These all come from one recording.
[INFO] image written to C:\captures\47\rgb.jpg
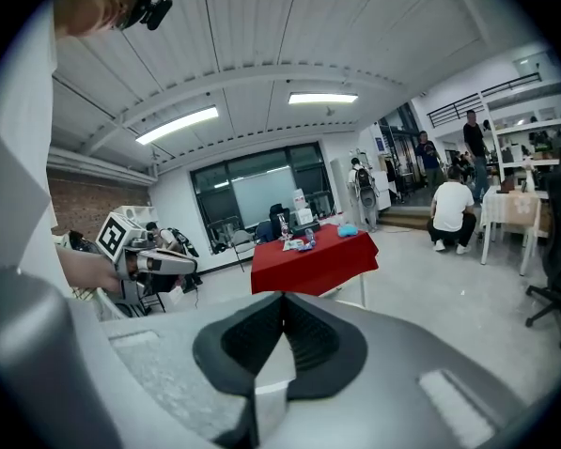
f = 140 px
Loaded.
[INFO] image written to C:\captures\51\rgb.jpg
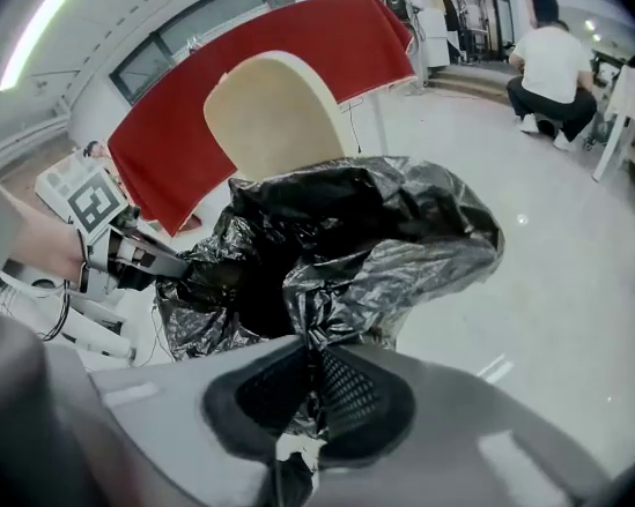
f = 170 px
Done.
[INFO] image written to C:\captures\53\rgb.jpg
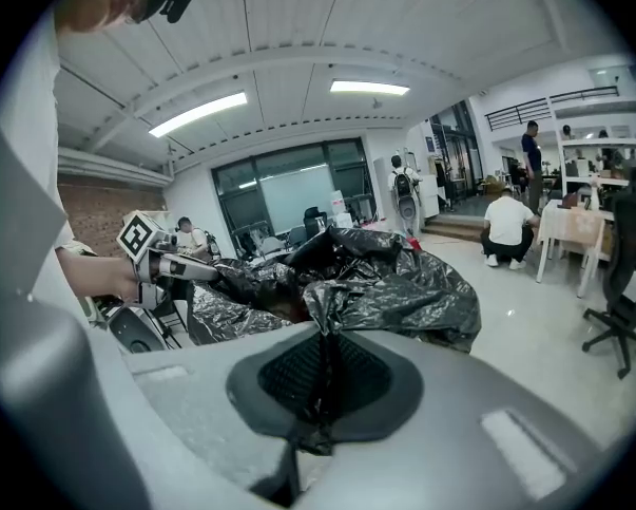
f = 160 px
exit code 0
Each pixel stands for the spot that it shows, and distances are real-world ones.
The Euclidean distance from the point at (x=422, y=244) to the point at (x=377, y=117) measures 3.20 meters.
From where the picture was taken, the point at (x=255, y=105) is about 1.79 meters away.
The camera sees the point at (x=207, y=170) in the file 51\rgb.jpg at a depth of 0.41 meters.
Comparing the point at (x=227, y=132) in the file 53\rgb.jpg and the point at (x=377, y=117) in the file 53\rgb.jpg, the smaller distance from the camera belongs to the point at (x=227, y=132) in the file 53\rgb.jpg.
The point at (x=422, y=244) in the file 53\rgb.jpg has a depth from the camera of 2.73 meters.
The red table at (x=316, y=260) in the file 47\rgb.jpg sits 0.85 meters from the camera.
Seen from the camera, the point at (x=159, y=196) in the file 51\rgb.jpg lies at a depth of 0.38 meters.
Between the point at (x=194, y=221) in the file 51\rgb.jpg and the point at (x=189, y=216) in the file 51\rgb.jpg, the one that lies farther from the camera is the point at (x=194, y=221) in the file 51\rgb.jpg.
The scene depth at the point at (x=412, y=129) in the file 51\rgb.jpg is 0.60 meters.
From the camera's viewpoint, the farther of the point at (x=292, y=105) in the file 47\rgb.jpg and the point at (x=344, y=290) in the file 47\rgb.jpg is the point at (x=292, y=105) in the file 47\rgb.jpg.
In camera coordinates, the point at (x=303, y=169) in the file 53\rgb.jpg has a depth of 3.38 meters.
